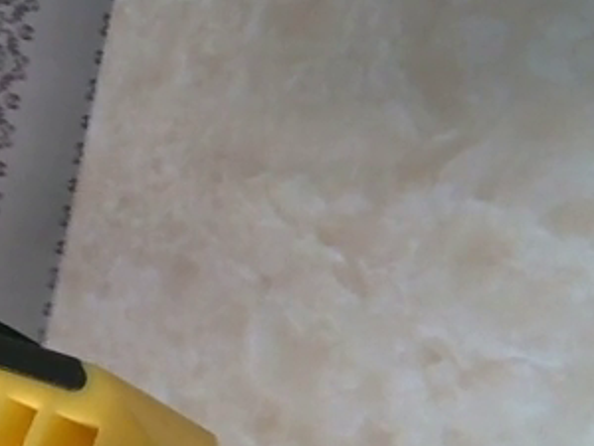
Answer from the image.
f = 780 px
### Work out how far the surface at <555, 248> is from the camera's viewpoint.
35.9 centimetres.

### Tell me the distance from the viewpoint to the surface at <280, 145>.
48.5 centimetres.

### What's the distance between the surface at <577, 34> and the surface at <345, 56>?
13.1 centimetres.

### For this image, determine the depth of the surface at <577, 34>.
37.0 centimetres.

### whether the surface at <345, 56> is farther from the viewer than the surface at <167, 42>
Nope.

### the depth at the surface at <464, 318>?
38.1 centimetres.

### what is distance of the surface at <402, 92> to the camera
42.9 centimetres.

